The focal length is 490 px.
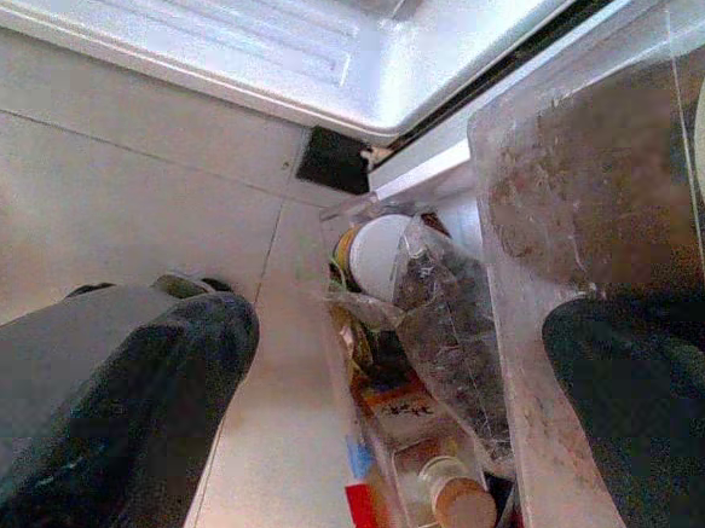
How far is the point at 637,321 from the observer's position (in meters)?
0.082

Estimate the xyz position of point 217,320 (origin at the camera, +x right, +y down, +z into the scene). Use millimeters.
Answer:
(-23, 10, 84)

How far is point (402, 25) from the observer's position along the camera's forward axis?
0.494m

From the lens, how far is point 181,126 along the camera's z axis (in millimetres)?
566

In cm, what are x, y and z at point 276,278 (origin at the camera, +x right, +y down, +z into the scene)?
(-9.5, 1.8, 60.3)

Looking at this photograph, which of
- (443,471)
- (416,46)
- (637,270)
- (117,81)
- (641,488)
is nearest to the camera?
(641,488)

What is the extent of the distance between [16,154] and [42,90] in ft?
0.250

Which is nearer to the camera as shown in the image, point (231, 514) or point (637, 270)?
point (637, 270)

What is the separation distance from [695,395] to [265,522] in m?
0.650

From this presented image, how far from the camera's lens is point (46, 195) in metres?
0.543

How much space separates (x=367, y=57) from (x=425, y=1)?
81mm

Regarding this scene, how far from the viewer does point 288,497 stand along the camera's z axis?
24.36 inches

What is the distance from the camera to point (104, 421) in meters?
0.062

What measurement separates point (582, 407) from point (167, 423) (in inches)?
2.79

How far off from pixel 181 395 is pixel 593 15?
24.8 cm

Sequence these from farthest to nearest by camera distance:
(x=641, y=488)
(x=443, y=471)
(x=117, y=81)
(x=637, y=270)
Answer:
(x=117, y=81), (x=443, y=471), (x=637, y=270), (x=641, y=488)

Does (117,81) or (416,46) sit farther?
(117,81)

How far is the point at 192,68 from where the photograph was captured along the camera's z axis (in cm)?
47.7

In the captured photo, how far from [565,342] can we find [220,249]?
0.535 m

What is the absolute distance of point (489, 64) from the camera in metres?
0.325

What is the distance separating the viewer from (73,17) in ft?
1.467

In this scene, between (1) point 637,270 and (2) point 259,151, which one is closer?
(1) point 637,270

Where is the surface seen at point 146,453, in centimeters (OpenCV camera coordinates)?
(-2.6, 2.4, 6.2)
